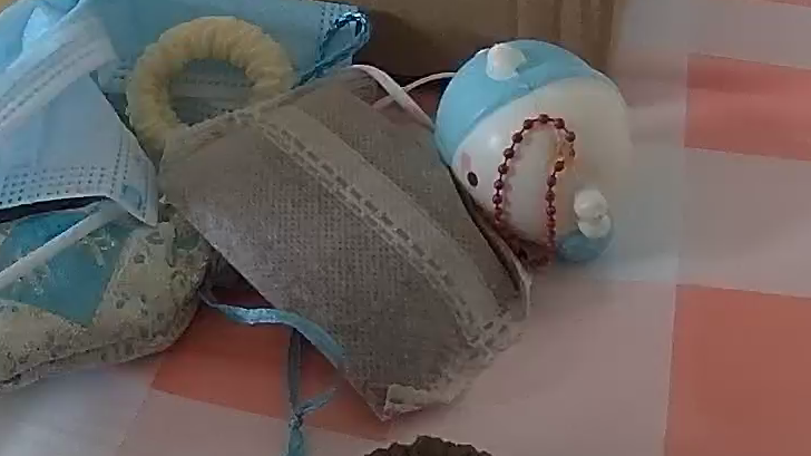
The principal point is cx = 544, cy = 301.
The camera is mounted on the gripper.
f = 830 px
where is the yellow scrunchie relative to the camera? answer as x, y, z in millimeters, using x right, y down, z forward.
(-81, -70, 200)
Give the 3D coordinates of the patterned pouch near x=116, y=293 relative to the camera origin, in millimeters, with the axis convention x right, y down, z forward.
(-87, -2, 162)
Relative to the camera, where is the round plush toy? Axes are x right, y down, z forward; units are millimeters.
(1, -38, 175)
